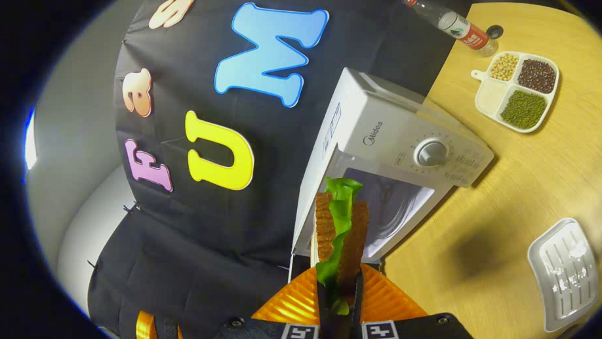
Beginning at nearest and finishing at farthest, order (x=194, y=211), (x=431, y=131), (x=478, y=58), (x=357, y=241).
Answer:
1. (x=357, y=241)
2. (x=431, y=131)
3. (x=478, y=58)
4. (x=194, y=211)

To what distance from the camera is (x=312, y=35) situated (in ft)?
1.482

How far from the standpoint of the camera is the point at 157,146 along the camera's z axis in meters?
0.725

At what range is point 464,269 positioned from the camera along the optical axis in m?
0.231

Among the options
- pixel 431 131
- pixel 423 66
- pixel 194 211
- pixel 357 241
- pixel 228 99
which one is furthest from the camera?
pixel 194 211

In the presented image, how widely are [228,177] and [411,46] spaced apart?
75.0cm

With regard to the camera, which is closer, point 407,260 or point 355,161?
point 355,161

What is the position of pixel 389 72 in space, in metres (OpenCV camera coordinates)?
(0.219, -0.294, 0.460)

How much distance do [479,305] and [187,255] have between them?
3.798 ft

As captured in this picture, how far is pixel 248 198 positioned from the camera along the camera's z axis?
0.787 meters

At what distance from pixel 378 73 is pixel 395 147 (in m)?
0.354

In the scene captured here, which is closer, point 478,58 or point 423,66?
point 478,58

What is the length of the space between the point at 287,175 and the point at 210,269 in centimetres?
70.5

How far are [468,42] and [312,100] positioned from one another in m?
0.439

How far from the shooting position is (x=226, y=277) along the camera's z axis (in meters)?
0.864

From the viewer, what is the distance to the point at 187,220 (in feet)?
2.829

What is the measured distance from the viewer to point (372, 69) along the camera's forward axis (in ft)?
1.530

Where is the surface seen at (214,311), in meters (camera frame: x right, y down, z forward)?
(-0.564, 0.914, 0.873)

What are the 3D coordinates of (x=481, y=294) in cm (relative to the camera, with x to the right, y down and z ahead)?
(26.3, 21.9, 16.9)

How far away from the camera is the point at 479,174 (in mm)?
239

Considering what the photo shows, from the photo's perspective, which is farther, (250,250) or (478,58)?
(250,250)

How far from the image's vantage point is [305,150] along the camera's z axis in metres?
0.649

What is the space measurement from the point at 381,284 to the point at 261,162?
63.9cm
